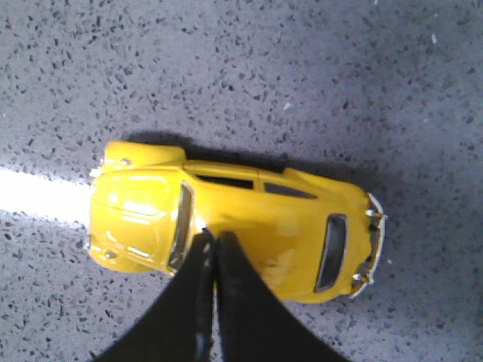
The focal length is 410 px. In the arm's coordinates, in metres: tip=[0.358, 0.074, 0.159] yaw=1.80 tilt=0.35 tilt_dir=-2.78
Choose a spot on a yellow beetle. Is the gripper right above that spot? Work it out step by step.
Yellow beetle: pixel (309, 230)
Spot straight below the gripper: (224, 229)
Gap right in the image ≈ 0.027 m
Gap up in the image ≈ 0.007 m
Image right, in the arm's axes = (cos(yaw), sin(yaw)) = (cos(1.80), sin(1.80)) = (-0.227, 0.974)
Image up, in the arm's axes = (-sin(yaw), cos(yaw)) = (-0.974, -0.227)
Move = gap right × image right + gap up × image up = 0.027 × (-0.227, 0.974) + 0.007 × (-0.974, -0.227) = (-0.013, 0.025) m
New position = tip + move = (0.358, 0.074) + (-0.013, 0.025) = (0.345, 0.099) m
Distance to move = √((-0.013)² + 0.025²) = 0.028 m
Lined up (within 0.02 m)? 0.028 ≥ 0.02, so no
